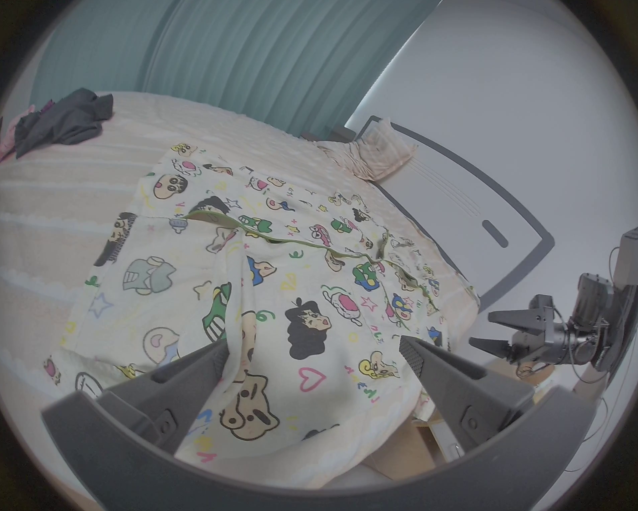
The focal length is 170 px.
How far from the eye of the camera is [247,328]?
118 mm

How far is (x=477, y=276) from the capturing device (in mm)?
612

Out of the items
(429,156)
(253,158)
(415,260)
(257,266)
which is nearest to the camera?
(257,266)

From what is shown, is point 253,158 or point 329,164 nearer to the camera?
point 253,158

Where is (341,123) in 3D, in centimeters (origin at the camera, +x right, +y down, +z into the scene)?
(22.5, -129.1, 144.0)

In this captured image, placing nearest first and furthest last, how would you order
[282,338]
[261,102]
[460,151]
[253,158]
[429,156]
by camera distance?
[282,338], [253,158], [460,151], [429,156], [261,102]

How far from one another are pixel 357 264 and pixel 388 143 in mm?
1002

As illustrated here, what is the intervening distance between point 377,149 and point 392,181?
0.756 ft

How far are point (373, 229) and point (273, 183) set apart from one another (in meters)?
0.250

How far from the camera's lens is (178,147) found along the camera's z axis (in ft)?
0.773

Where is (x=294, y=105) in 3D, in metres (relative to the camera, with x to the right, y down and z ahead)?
(-0.202, -1.233, 1.142)

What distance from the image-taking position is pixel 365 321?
0.198 meters

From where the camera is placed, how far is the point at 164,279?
106 mm

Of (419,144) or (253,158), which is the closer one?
(253,158)

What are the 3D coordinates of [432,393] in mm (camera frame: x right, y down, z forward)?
(50, 62, 55)

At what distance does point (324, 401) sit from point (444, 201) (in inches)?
38.71

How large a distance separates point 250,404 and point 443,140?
4.067 ft

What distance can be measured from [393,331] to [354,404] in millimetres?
116

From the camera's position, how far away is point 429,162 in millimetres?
806

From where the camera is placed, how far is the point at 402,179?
937 mm

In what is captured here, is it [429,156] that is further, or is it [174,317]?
[429,156]

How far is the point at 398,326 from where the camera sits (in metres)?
0.225

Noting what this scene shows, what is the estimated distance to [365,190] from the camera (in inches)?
31.79
